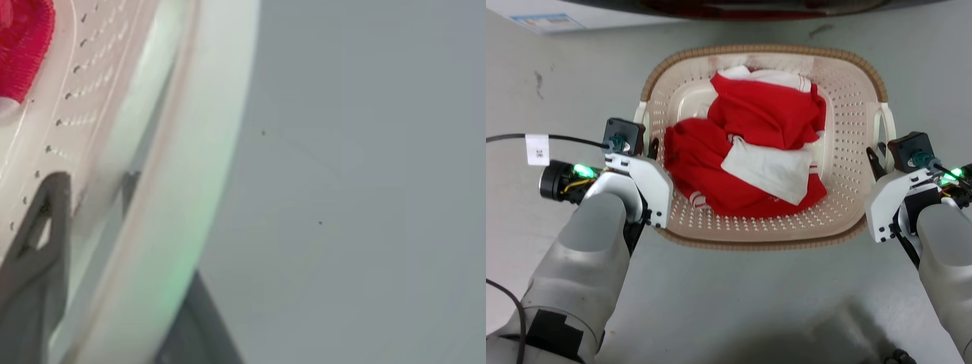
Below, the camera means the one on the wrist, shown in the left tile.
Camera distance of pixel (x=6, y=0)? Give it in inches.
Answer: Roughly 7.1 in.
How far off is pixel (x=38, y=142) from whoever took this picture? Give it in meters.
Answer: Roughly 0.202 m.
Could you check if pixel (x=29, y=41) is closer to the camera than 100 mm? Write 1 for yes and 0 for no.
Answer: 0
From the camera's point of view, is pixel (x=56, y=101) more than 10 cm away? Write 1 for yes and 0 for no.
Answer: 1
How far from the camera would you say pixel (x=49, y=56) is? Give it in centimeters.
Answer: Roughly 20.5 cm.
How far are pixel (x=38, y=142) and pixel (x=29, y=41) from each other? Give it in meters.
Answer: Roughly 0.045 m.
